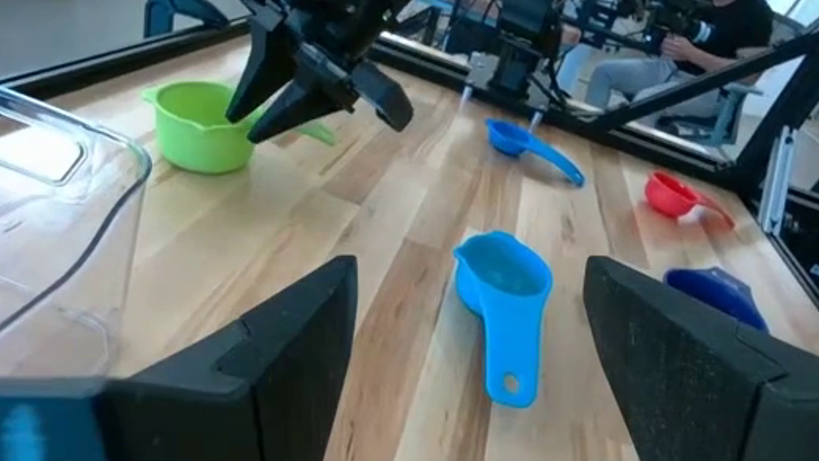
Question: Looking through the wrist camera, on which side of the gripper would you find the light blue cup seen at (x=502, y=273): right or left?
A. right
B. left
Answer: A. right

Question: If the gripper pushed the light blue cup sideways away from itself, which way would the light blue cup slide, right or left, from the camera's view?
A. left
B. right
Answer: B. right

